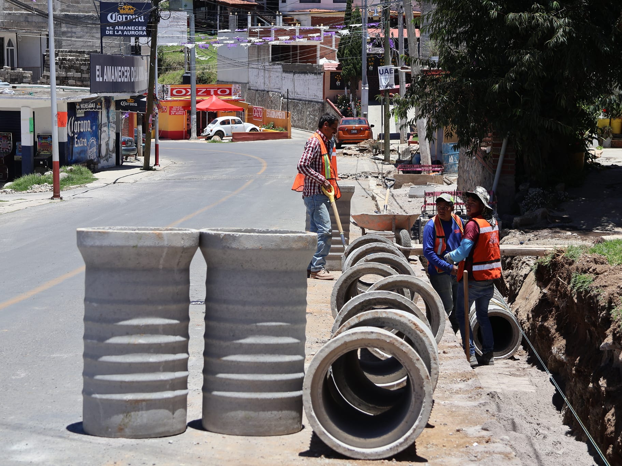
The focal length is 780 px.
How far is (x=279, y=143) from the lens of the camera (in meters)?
50.7

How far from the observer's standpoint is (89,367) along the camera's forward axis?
4654mm

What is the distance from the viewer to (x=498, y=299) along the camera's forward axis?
956 cm

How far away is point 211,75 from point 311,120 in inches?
775

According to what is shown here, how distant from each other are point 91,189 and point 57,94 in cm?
493

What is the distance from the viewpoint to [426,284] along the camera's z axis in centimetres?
718

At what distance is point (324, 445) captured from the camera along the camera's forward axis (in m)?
4.73

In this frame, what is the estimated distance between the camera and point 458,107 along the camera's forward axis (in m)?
14.5

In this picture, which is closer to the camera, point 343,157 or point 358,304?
point 358,304

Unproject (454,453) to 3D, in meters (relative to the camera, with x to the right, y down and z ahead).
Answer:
(0.88, 1.34, 4.77)

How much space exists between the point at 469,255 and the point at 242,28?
66.0 meters

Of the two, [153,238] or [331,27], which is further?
[331,27]

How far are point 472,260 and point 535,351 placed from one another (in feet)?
7.90

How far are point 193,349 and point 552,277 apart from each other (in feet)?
16.0

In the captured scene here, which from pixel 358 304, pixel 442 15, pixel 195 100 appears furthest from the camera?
pixel 195 100

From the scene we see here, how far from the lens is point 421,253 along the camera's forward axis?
37.0 feet

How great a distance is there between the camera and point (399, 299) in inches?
244

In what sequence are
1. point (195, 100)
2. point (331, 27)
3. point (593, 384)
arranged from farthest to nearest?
point (331, 27) → point (195, 100) → point (593, 384)

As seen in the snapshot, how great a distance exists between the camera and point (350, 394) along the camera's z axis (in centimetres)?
536

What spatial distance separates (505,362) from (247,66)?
6655 centimetres

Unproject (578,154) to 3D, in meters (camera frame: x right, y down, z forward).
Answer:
(5.36, -1.58, 15.75)

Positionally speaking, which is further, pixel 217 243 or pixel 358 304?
pixel 358 304

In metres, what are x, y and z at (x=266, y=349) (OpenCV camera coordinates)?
(-0.27, 0.71, 4.75)
